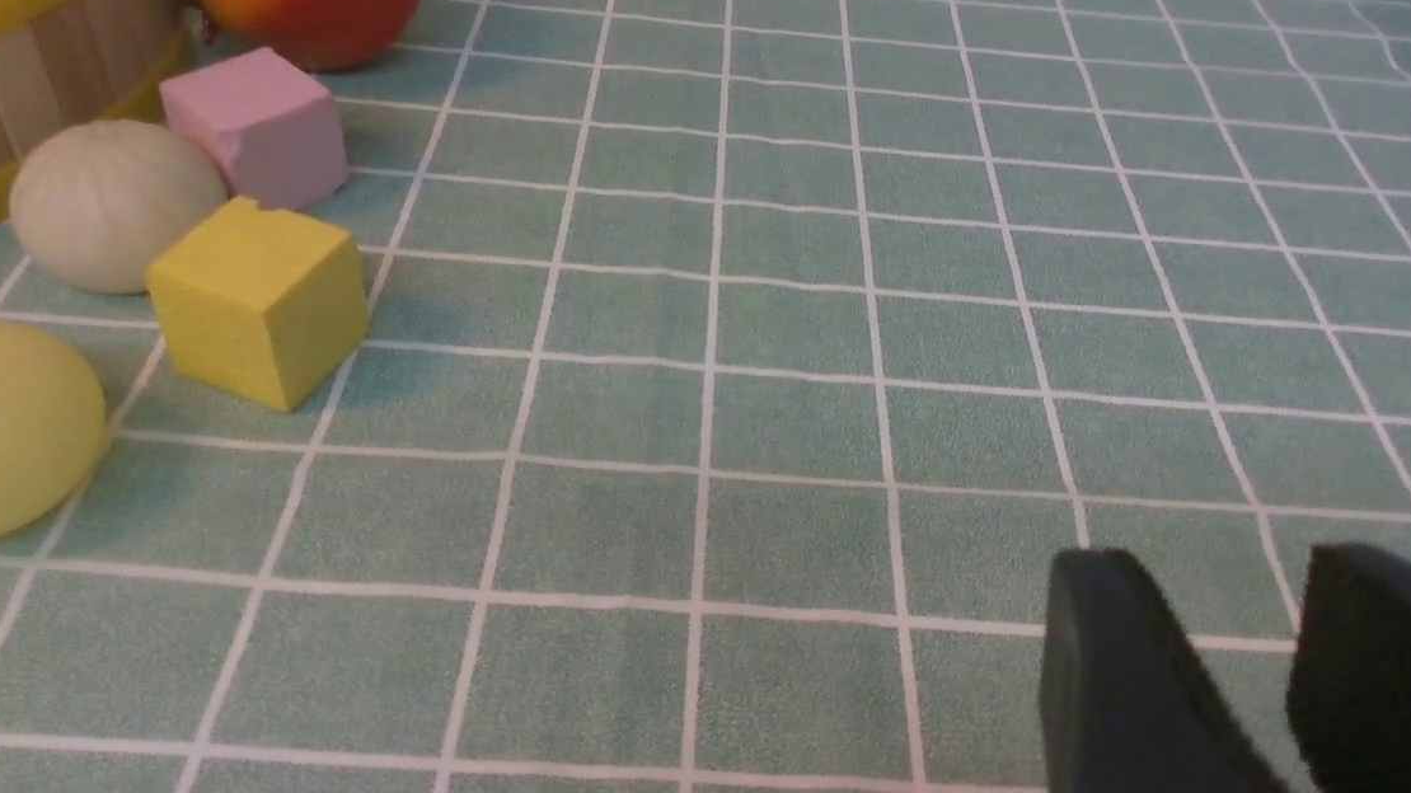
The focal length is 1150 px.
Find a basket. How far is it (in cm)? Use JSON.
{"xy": [57, 34], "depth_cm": 34.3}
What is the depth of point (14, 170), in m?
0.35
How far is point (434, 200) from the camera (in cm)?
38.2
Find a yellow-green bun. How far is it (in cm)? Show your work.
Location: (12, 384)
Endpoints: (15, 323), (15, 530)
Apparent size = 530 - 323 = 207 px
True size ≈ 4.9 cm
Depth = focal length · true size / apparent size = 1150 · 4.9 / 207 = 27.2 cm
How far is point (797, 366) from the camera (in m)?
0.34
